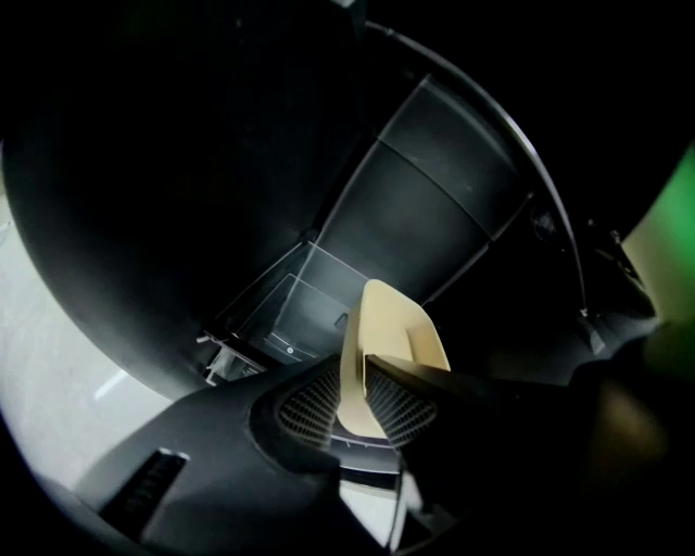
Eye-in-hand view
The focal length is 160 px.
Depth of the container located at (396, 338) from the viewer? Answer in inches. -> 7.7
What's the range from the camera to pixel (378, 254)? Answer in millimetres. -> 316
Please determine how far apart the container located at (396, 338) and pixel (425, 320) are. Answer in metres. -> 0.044
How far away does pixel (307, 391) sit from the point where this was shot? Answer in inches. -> 2.6
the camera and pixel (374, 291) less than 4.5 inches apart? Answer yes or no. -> No.
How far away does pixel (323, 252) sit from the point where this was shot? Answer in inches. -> 12.8
